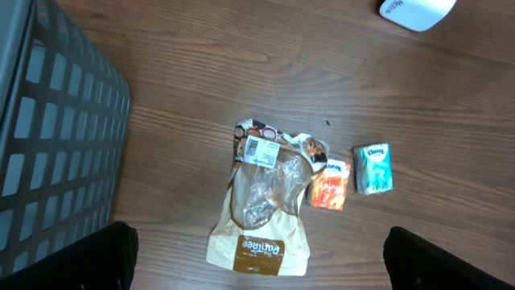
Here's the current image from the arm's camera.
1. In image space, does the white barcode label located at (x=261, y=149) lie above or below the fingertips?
above
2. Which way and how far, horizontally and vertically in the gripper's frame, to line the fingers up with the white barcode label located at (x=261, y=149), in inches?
0.2 in to the right, then 3.9 in down
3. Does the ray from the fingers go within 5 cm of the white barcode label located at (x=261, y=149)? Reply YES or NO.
NO
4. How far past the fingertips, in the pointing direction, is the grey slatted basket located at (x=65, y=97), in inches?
5.2 in
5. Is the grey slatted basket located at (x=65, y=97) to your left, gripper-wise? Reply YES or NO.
YES
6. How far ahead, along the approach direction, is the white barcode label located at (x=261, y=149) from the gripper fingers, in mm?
267 mm
